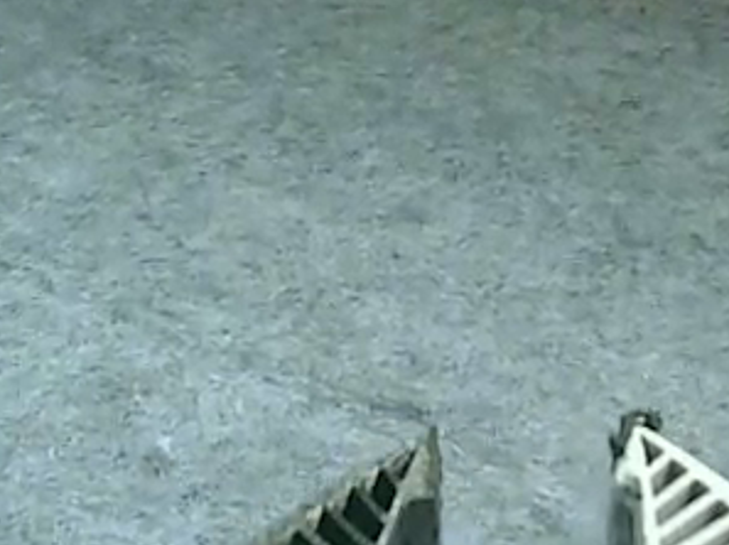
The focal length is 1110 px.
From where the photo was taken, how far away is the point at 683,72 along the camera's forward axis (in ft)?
1.163

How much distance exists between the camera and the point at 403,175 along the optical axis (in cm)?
32.6

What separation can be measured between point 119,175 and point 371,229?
0.077 m

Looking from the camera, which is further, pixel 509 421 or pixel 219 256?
pixel 219 256

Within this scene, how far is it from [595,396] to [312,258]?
0.087 meters

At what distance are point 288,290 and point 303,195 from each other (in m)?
0.038

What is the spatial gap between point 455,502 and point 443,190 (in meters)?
0.106

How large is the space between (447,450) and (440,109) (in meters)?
0.130

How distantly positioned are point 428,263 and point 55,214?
0.106 metres

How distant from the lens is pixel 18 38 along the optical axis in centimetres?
38.3

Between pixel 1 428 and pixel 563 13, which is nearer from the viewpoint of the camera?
pixel 1 428

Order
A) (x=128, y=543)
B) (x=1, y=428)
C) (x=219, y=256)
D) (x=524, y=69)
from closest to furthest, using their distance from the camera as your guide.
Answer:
1. (x=128, y=543)
2. (x=1, y=428)
3. (x=219, y=256)
4. (x=524, y=69)

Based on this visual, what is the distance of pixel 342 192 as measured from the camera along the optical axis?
1.056 ft

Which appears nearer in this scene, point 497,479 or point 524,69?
point 497,479

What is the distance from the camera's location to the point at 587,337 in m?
0.277

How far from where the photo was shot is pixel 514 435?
0.845 feet

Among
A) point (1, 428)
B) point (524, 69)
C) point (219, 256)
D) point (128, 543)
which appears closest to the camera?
point (128, 543)

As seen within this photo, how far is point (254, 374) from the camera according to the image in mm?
276

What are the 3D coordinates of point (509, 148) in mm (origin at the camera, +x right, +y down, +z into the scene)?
(44, -38, 332)

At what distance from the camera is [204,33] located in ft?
1.252

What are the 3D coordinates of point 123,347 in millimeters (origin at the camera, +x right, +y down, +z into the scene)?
(-60, 19, 285)

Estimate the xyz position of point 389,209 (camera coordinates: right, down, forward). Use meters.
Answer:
(0.007, -0.018, 0.316)

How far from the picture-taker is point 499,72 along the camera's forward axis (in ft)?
1.180
